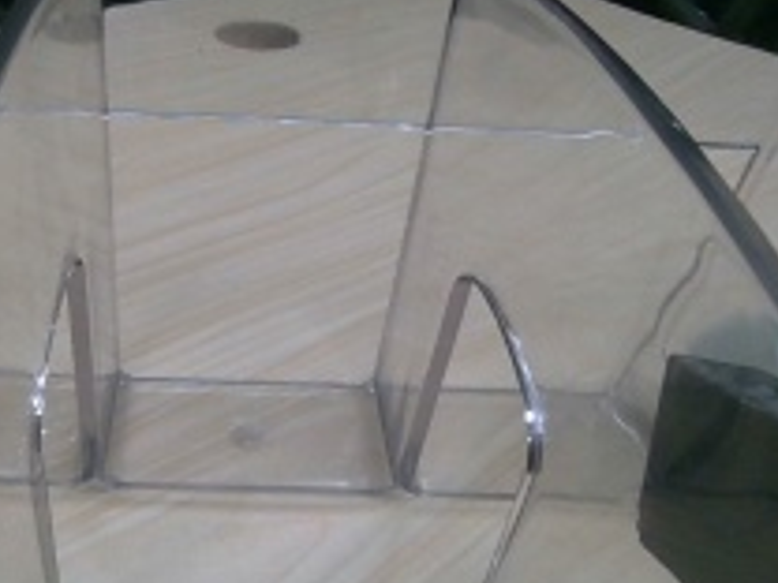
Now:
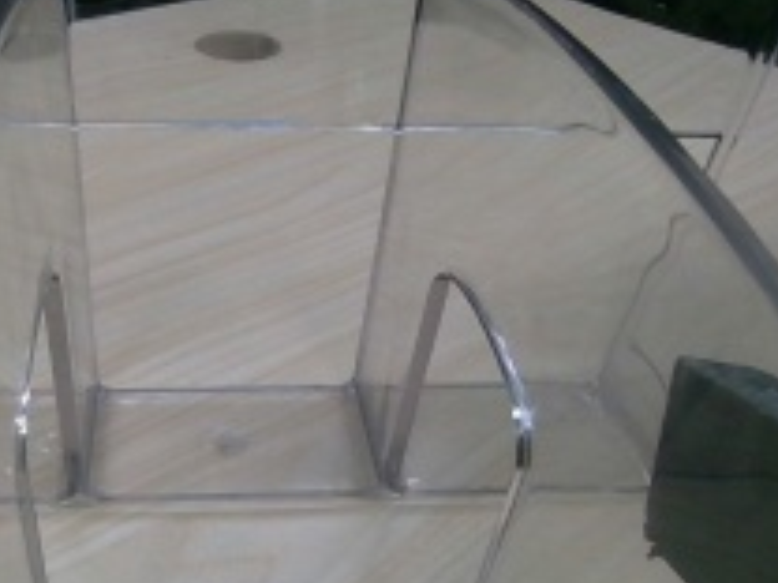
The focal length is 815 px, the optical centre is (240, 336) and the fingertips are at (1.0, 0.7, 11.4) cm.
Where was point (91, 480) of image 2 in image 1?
[107, 465]
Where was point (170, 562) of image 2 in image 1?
[182, 551]
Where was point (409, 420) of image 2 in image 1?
[426, 422]
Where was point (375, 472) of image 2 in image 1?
[391, 472]
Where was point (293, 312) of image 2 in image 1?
[316, 305]
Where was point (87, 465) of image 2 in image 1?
[105, 450]
